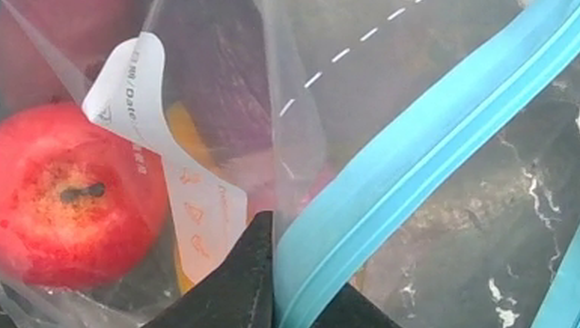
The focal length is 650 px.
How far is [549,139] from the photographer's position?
1.079ft

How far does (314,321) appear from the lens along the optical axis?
86 mm

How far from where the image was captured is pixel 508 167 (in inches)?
12.89

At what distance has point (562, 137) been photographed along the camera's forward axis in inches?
12.99

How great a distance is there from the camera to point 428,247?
1.063 ft

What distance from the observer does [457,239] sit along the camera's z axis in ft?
1.068

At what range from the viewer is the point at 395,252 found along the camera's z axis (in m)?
0.322
